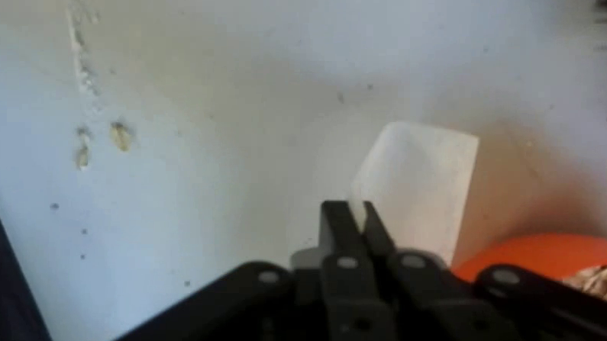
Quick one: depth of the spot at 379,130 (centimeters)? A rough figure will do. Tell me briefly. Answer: The camera is separated from the spot at 379,130 by 20 centimeters.
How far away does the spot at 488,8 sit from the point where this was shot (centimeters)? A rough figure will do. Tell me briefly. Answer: Along the camera's viewing axis, the spot at 488,8 is 20 centimeters out.
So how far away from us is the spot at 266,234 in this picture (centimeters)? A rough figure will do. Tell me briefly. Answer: The spot at 266,234 appears at a camera distance of 21 centimeters.
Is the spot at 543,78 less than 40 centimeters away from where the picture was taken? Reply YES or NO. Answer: YES
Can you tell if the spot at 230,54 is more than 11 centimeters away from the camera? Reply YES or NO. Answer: YES
